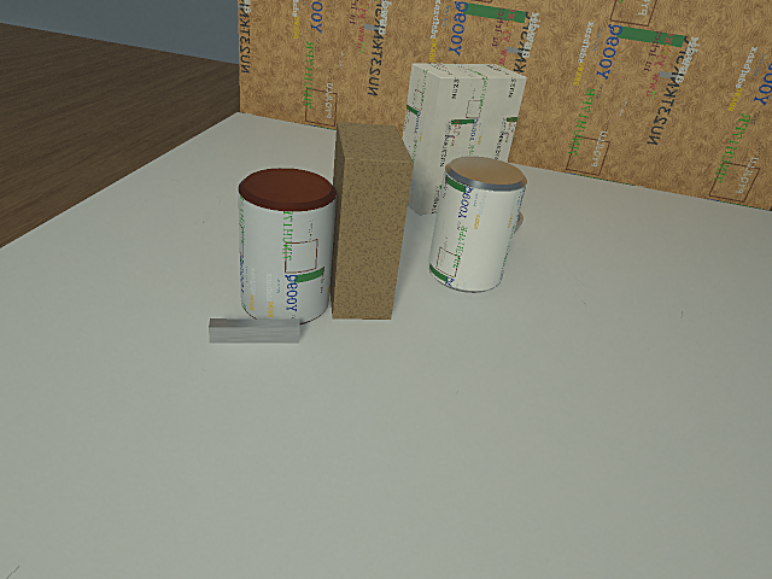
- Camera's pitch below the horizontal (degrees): 33°
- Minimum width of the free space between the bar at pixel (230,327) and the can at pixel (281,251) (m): 0.006 m
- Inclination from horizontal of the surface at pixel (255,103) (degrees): 90°
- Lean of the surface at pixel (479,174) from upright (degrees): 90°
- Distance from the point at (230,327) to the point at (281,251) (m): 0.070 m
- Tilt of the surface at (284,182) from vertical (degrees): 90°
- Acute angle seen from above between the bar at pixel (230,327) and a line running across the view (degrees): 8°
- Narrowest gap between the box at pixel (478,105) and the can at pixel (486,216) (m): 0.094 m
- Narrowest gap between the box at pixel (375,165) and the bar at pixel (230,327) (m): 0.035 m
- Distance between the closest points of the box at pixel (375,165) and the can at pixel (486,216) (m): 0.048 m
